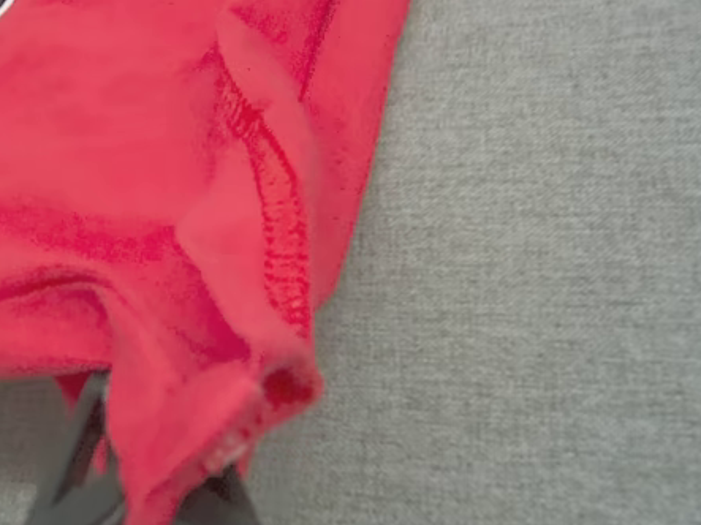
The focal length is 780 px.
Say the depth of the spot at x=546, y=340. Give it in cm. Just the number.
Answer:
16.4
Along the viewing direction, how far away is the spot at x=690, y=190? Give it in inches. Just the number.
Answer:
7.1
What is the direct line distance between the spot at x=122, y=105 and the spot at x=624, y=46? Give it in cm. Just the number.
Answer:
11.6
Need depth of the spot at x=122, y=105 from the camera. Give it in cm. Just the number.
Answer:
19.5
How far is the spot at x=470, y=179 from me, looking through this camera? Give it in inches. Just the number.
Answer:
7.3
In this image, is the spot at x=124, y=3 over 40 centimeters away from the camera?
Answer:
no
